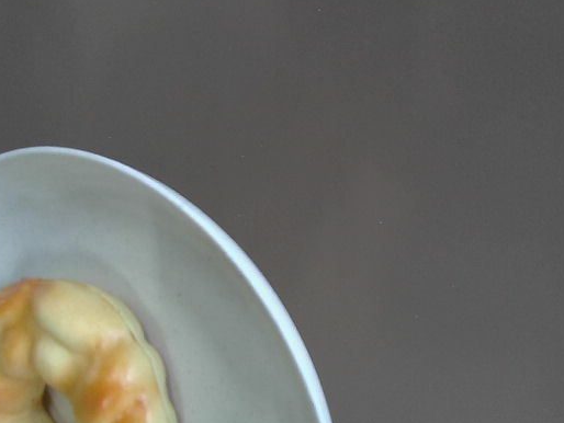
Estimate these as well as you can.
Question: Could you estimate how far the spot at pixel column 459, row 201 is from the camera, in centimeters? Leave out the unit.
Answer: 30.3

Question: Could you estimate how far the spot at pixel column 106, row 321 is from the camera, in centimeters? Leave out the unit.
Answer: 17.0

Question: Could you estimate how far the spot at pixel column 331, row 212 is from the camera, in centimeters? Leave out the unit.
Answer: 33.6

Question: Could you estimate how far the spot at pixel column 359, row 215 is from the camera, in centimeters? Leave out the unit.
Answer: 32.9

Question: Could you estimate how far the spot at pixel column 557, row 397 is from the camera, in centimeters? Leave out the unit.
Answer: 29.0

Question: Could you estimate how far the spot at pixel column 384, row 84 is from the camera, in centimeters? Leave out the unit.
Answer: 31.5

